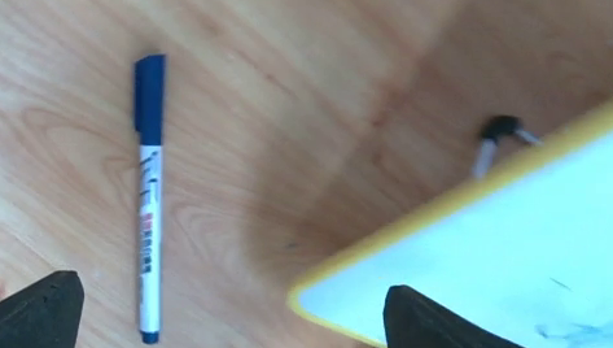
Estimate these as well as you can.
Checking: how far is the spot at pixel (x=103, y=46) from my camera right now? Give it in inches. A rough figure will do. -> About 10 in.
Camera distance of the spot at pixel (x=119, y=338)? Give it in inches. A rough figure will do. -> About 11 in.
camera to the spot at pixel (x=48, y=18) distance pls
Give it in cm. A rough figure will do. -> About 24 cm.
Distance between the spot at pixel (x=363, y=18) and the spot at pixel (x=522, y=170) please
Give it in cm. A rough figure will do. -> About 15 cm.
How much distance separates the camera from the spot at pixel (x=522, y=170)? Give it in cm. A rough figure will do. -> About 18 cm.
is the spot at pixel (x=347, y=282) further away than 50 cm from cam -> No.
